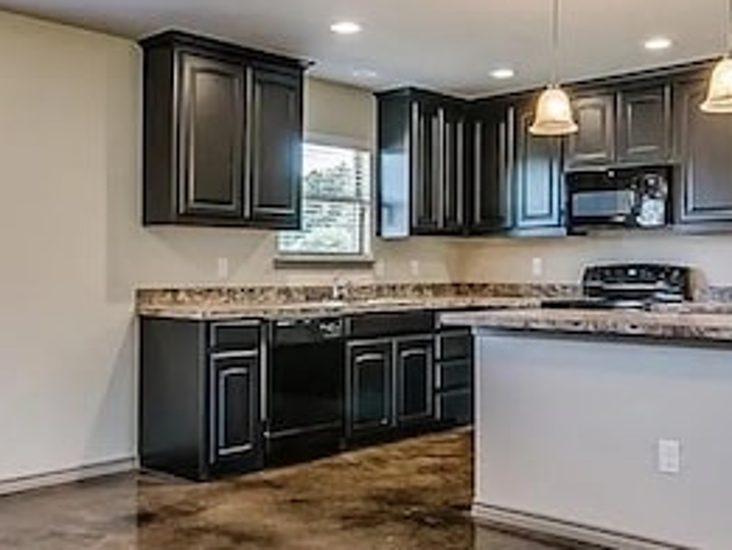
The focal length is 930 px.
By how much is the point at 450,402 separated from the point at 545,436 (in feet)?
8.61

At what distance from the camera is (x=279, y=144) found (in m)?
5.70

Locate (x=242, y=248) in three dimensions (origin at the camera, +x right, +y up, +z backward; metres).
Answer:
(-0.79, 0.17, -5.95)

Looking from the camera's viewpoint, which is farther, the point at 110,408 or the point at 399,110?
the point at 399,110

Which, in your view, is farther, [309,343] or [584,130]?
[584,130]

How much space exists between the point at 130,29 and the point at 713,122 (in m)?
3.55

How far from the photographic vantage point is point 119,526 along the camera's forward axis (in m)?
4.10

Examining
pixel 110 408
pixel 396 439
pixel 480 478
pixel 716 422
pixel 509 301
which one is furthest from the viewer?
pixel 509 301

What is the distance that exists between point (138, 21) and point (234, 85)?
2.40 feet

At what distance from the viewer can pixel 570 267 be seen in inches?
279

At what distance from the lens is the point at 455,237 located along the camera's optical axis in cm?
744

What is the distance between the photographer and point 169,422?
16.8 feet

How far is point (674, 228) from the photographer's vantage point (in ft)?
19.8

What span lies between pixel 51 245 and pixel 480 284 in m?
3.77

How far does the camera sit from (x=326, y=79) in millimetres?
6516

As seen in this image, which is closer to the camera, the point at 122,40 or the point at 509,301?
the point at 122,40

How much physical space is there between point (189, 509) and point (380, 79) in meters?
3.42

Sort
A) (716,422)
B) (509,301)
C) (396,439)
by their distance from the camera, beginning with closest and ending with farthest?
(716,422)
(396,439)
(509,301)

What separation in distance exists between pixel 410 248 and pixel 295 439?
91.1 inches

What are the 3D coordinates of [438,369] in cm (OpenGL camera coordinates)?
(50, -65, -642)

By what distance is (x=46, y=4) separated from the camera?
4.58m

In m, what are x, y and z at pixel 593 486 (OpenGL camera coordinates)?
(0.92, -0.86, -3.77)

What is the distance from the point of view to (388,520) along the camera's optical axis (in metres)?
4.17
